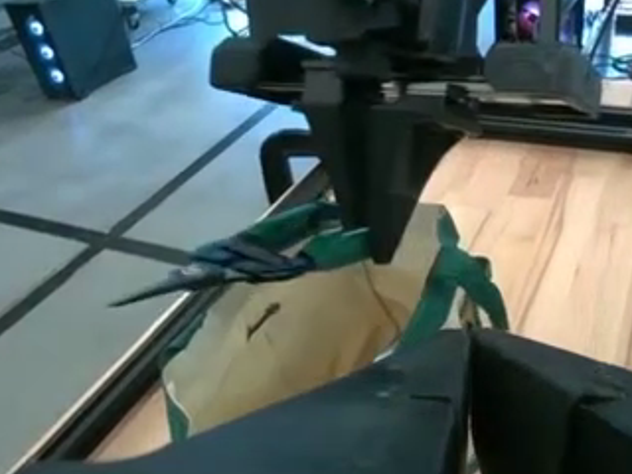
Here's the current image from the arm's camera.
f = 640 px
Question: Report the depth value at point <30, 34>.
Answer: Approx. 3.23 metres.

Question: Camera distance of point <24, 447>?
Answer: Approx. 1.59 metres.

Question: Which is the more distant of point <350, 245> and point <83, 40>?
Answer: Point <83, 40>.

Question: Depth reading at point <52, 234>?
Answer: Approx. 2.35 metres.

